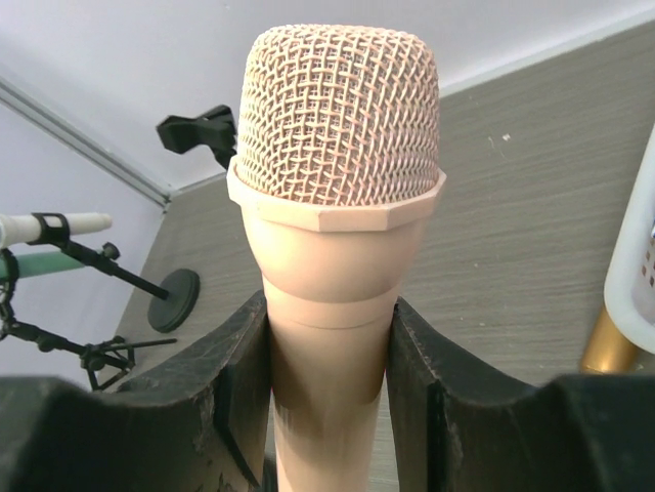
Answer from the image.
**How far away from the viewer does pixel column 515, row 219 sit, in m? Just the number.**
0.437

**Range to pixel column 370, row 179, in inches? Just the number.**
3.5

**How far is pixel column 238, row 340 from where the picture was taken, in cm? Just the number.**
10.1

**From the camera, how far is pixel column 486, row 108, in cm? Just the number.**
53.5

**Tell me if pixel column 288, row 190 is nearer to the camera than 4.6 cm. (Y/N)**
N

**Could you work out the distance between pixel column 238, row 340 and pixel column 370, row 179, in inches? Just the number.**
1.8

